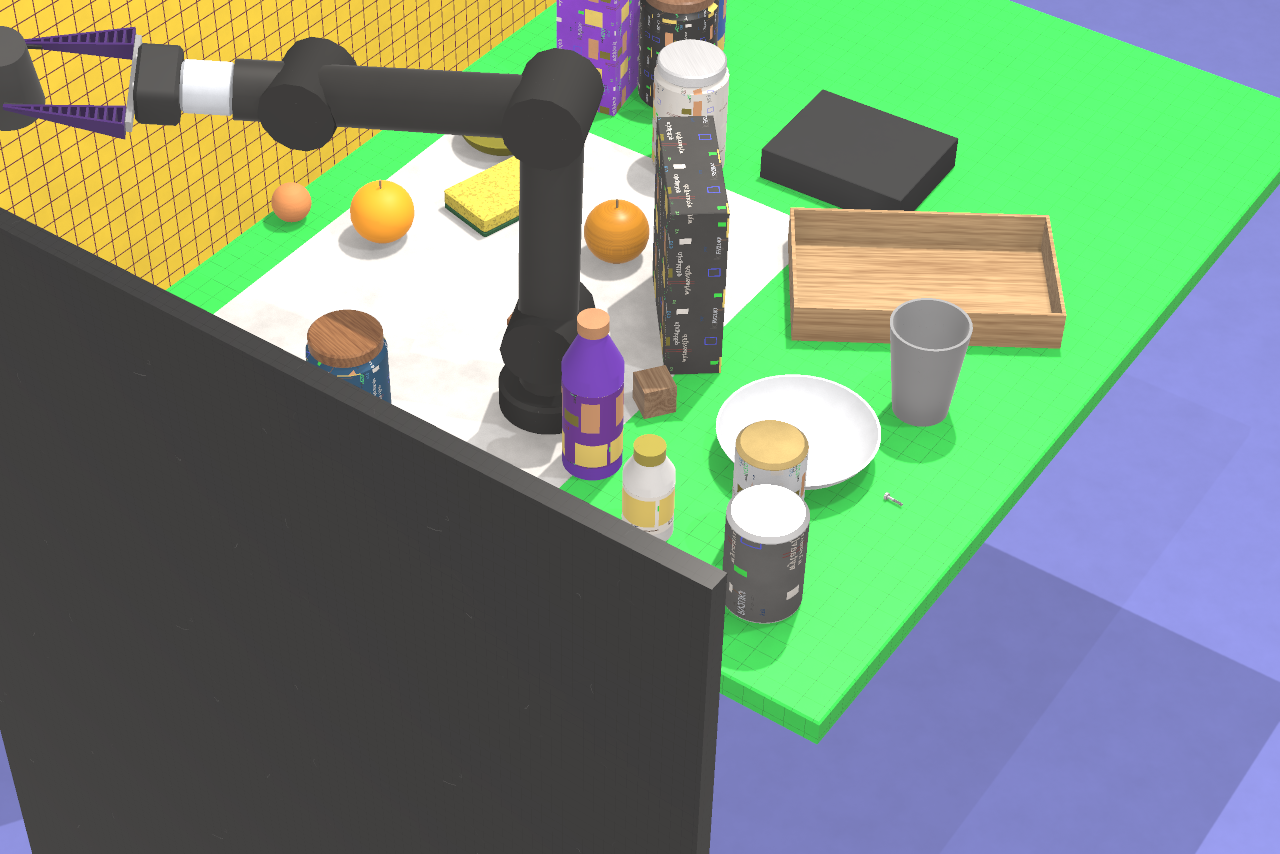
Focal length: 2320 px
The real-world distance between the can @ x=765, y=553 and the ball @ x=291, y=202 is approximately 0.75 metres.
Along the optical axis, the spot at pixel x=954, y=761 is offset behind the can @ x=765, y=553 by 1.12 metres.
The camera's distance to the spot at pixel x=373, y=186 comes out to 2.45 metres.
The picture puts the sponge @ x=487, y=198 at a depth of 2.51 metres.
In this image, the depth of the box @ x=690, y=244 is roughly 2.22 metres.
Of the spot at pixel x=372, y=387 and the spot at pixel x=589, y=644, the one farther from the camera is the spot at pixel x=372, y=387.
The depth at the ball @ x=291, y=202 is 2.48 metres.
